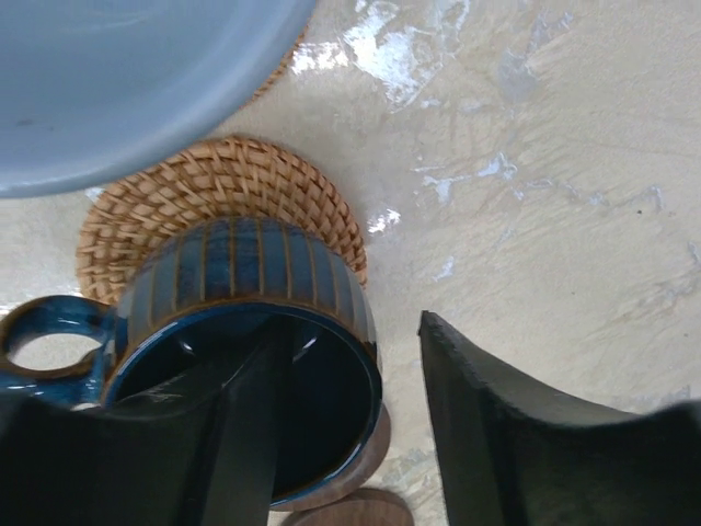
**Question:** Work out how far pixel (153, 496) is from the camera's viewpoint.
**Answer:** 2.2 in

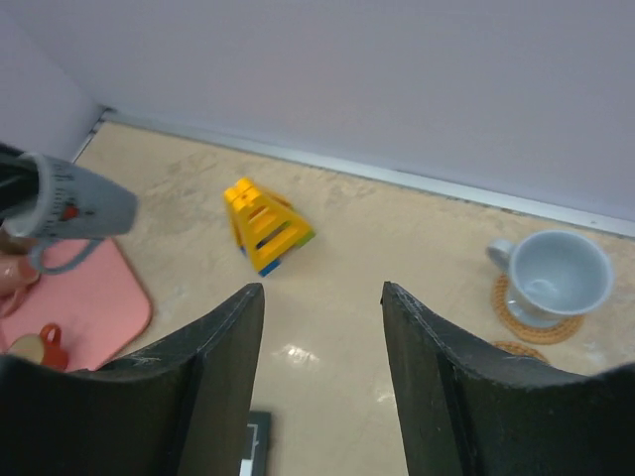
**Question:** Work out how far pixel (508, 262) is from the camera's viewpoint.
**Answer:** 15.6 in

